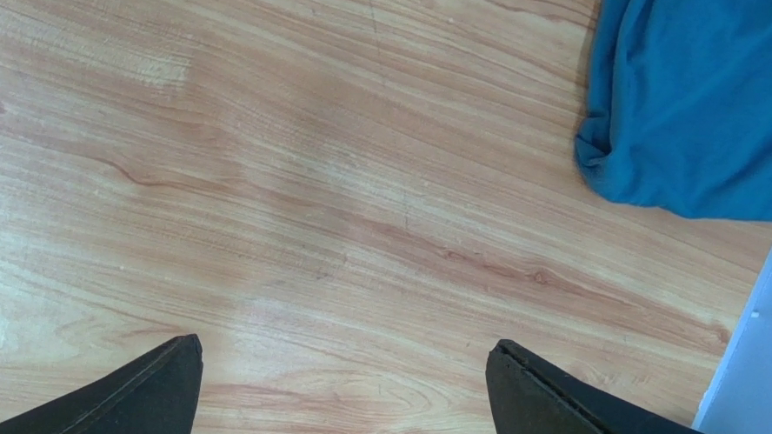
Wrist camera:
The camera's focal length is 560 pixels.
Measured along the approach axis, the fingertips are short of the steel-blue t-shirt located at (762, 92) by 16.3cm.
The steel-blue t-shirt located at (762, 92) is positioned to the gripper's right.
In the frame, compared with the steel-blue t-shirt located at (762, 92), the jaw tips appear lower.
